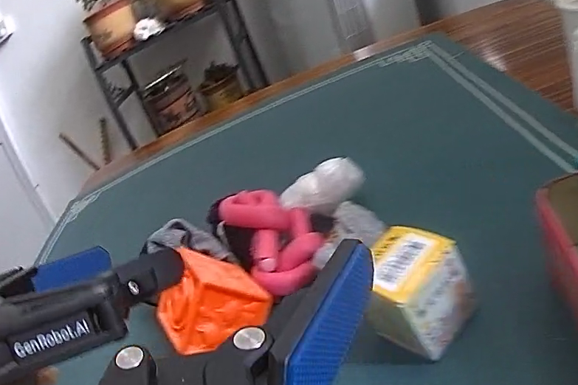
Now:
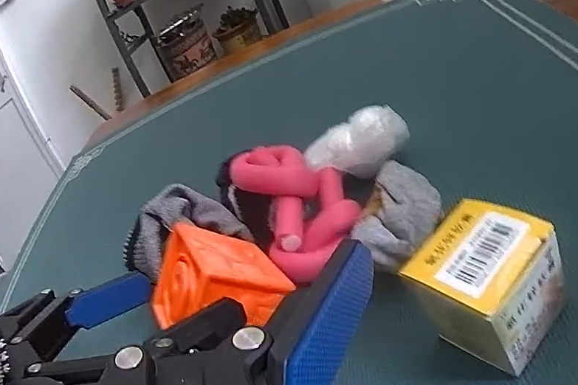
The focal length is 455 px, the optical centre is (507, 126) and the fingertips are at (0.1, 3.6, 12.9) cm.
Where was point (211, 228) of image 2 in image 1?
[205, 253]
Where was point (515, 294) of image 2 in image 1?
[422, 290]
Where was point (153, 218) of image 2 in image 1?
[157, 245]
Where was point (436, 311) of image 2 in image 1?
[370, 308]
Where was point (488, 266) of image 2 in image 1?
[404, 270]
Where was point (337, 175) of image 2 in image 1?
[305, 213]
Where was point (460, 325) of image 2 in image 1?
[387, 318]
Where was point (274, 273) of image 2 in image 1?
[256, 288]
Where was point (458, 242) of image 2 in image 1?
[384, 255]
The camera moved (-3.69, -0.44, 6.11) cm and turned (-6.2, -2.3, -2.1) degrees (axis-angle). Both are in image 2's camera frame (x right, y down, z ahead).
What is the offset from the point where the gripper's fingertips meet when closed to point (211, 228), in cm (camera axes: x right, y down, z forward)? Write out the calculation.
Match in image 1: (205, 253)
Lens distortion: too large to triangulate
Depth by eye ≈ 21.5 cm
Right of the camera ≈ -16.9 cm
Down from the camera ≈ 5.8 cm
From the fingertips = (right, down, depth) - fingertips = (-16.9, 5.8, 21.5) - (0.1, 3.6, 12.9) = (-17.0, 2.2, 8.6) cm
Would closing now pinch that exact spot? no
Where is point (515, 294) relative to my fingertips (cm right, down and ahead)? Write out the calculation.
Match in image 1: (422, 290)
Lens distortion: too large to triangulate
Depth by eye ≈ 14.9 cm
Right of the camera ≈ 0.3 cm
Down from the camera ≈ 5.8 cm
From the fingertips = (right, down, depth) - fingertips = (0.3, 5.8, 14.9) - (0.1, 3.6, 12.9) = (0.2, 2.2, 2.0) cm
Would closing now pinch that exact spot? no
